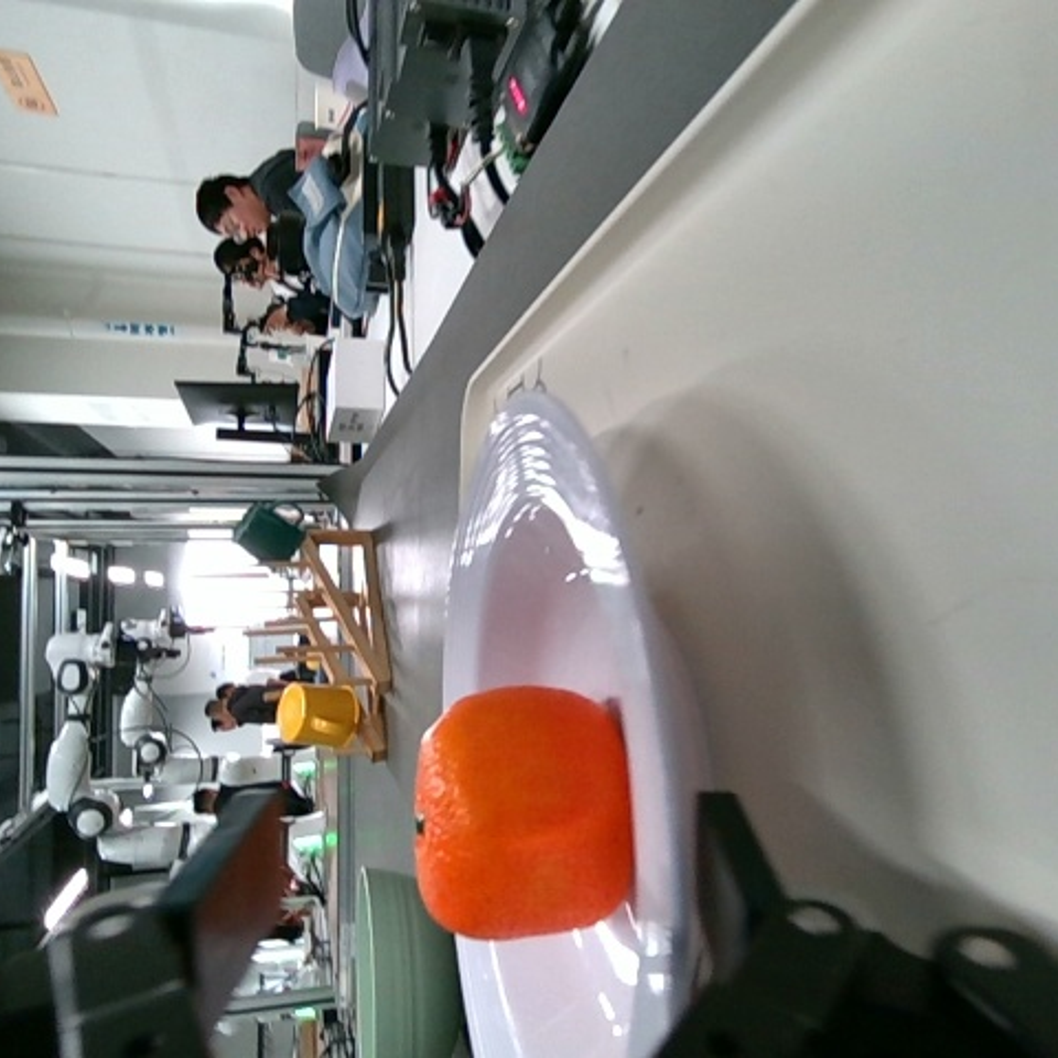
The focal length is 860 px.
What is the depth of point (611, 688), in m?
0.24
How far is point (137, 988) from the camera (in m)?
0.09
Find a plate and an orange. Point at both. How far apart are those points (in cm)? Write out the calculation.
Plate: pixel (549, 607), depth ≈ 28.1 cm
Orange: pixel (525, 843), depth ≈ 19.2 cm
Gap across the image ≈ 4.6 cm
Depth gap = 28.1 - 19.2 = 8.9 cm
Distance = sqrt(gap across the image^2 + depth gap^2) = sqrt(4.6^2 + 8.9^2) = 10.0 cm
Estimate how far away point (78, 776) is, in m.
2.43
